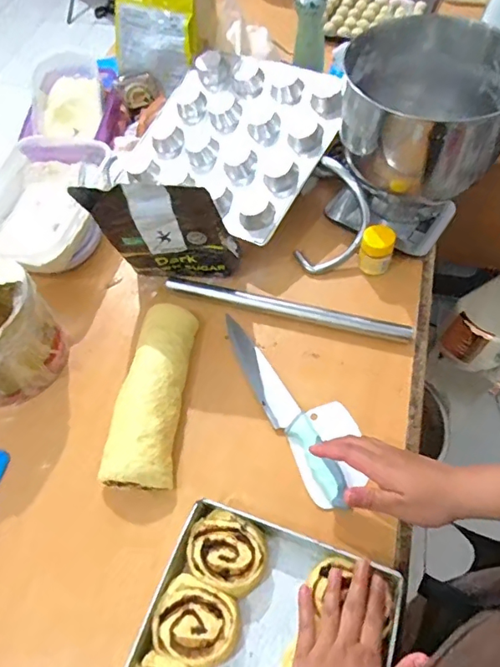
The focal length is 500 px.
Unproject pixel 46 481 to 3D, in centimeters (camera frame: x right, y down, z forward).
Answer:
(-24.5, 17.9, 60.3)

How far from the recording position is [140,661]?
48.7 cm

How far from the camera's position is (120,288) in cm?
75.9

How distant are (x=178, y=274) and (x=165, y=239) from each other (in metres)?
0.090

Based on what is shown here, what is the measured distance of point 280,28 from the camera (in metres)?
1.216

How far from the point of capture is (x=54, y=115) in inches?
37.18

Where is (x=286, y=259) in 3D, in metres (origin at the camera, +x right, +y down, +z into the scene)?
(0.055, -0.112, 0.761)

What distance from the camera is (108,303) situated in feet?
2.420

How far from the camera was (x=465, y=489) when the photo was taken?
1.438 feet

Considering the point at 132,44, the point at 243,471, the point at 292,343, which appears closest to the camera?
the point at 243,471

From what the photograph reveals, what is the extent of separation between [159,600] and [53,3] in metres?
2.745

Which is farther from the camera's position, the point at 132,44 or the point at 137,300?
the point at 132,44

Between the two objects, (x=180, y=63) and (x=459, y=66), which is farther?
(x=180, y=63)

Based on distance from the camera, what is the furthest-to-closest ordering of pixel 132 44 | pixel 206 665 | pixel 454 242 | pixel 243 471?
1. pixel 454 242
2. pixel 132 44
3. pixel 243 471
4. pixel 206 665

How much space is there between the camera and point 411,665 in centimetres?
44.0

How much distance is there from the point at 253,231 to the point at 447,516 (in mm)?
454

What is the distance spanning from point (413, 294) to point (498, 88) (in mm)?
299

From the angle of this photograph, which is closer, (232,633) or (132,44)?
(232,633)

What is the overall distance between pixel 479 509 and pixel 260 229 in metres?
0.461

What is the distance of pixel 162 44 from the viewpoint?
86.1 cm

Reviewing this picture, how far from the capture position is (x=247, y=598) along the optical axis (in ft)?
1.760

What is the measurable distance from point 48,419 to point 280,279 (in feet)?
1.234

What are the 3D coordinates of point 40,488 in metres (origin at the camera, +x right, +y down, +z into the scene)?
(-0.251, 0.186, 0.601)
